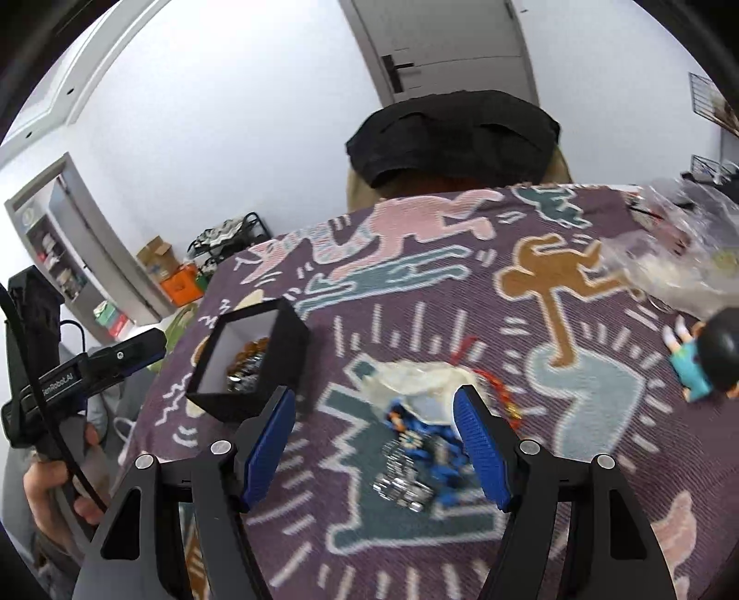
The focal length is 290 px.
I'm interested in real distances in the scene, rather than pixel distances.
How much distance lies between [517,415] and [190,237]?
98.45 inches

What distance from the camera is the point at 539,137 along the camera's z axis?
0.426 meters

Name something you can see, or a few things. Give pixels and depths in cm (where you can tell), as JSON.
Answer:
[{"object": "pale pouch", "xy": [416, 379], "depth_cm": 21.4}, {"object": "patterned cloth", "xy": [577, 406], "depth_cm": 17.2}, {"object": "plastic bag", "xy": [683, 259]}]

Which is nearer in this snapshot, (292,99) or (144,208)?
(292,99)

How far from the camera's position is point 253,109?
4.077ft

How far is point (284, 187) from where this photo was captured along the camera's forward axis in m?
1.642

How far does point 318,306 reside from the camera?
358mm

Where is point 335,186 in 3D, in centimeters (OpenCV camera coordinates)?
(-24.3, -82.1, 163.3)

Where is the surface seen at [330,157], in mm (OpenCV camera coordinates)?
(-260, -955, 1492)

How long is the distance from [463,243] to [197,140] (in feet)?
6.440

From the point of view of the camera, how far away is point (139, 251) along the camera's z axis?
1.992 m

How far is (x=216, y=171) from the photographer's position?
5.029 ft

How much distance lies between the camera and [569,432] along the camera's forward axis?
0.532 ft

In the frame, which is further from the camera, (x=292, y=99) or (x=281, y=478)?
(x=292, y=99)

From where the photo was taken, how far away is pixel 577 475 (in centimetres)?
6.1

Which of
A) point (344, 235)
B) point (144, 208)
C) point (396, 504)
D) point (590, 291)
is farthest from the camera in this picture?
point (144, 208)

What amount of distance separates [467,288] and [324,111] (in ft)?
5.072

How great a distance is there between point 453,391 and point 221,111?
6.417 ft
